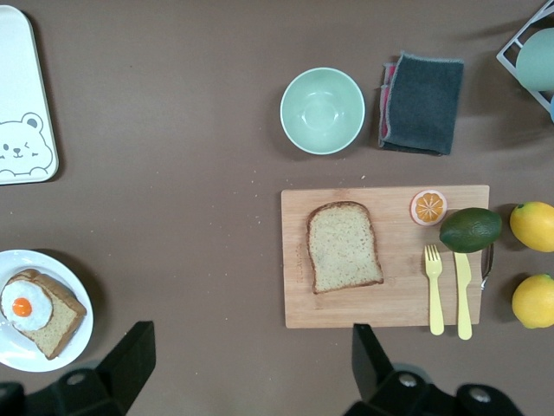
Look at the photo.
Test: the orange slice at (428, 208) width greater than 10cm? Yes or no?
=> no
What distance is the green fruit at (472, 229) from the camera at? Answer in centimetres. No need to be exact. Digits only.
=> 48
